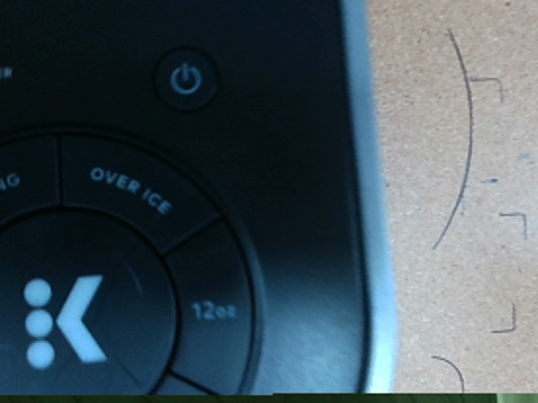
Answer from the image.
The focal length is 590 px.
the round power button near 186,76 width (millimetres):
11
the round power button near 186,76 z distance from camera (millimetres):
112
